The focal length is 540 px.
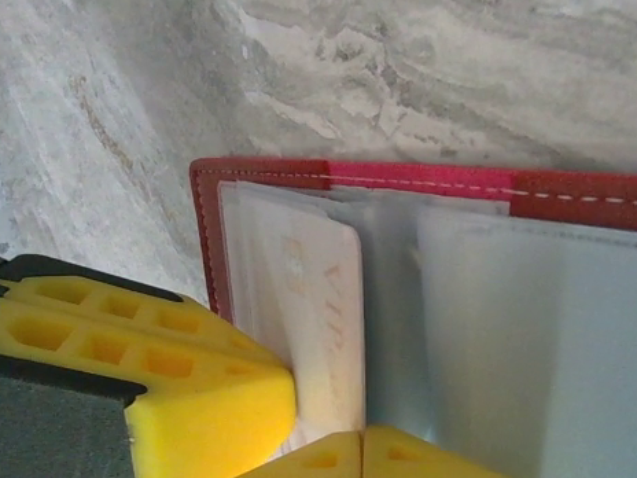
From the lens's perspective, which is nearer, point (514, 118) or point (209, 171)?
point (514, 118)

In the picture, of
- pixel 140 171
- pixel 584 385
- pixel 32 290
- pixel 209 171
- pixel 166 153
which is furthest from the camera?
pixel 140 171

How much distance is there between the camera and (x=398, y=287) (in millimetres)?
87

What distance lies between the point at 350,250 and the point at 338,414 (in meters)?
0.034

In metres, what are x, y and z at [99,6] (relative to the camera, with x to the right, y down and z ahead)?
(-0.074, -0.079, 0.189)

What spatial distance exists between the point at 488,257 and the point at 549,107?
0.069 feet

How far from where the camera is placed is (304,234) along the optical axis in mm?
101

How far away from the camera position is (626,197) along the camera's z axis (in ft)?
0.191

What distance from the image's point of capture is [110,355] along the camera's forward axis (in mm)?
107

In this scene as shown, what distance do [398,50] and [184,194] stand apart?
10.3cm

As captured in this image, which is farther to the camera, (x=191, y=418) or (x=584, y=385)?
(x=191, y=418)

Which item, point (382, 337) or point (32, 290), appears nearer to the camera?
point (382, 337)

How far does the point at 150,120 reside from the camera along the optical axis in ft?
0.582

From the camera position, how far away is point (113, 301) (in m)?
0.124

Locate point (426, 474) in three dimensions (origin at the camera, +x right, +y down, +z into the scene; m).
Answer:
(0.015, 0.032, 0.072)

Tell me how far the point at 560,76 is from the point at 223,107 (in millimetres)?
90

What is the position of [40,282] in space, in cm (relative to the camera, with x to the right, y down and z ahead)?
(-6.1, 1.0, 12.1)

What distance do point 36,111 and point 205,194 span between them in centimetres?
22.5

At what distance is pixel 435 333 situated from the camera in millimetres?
83

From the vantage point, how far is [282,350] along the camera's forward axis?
11.9 centimetres

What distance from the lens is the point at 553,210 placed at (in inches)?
2.55

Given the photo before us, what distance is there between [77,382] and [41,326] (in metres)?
0.020

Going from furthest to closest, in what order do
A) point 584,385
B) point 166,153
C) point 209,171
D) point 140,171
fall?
1. point 140,171
2. point 166,153
3. point 209,171
4. point 584,385
